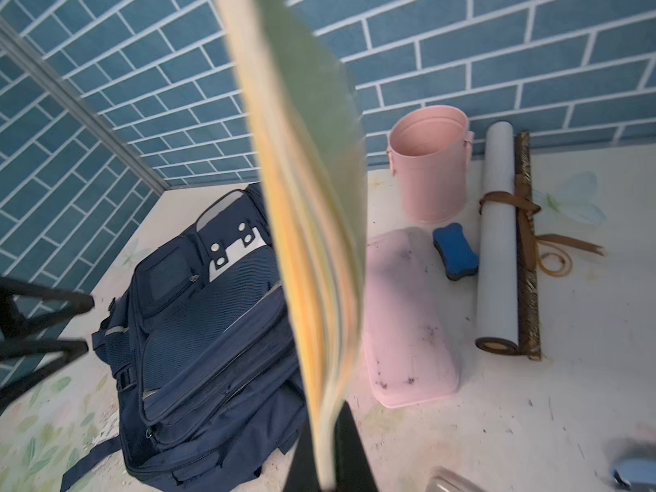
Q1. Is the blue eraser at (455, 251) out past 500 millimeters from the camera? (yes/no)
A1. No.

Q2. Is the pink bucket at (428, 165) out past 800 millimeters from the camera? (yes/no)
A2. No.

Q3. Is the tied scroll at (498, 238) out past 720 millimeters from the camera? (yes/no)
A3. No.

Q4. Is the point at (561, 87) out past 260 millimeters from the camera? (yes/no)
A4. Yes.

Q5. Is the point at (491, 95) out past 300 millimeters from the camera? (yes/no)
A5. Yes.

